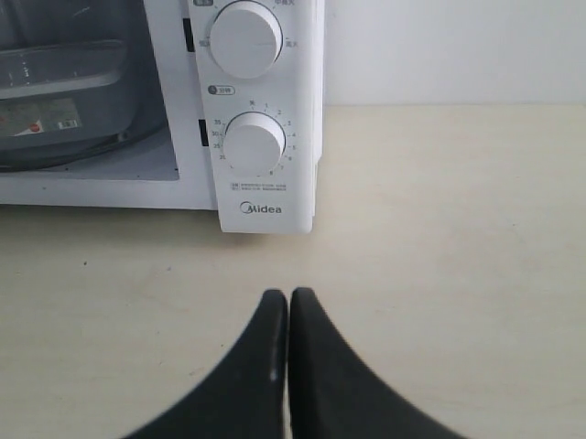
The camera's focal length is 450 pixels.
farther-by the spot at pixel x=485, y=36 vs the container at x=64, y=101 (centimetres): 15.7
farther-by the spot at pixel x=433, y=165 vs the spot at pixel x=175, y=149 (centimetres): 12.2
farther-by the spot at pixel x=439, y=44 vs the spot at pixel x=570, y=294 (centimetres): 24.0
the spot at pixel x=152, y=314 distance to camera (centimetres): 34.7
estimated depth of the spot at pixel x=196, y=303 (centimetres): 35.5
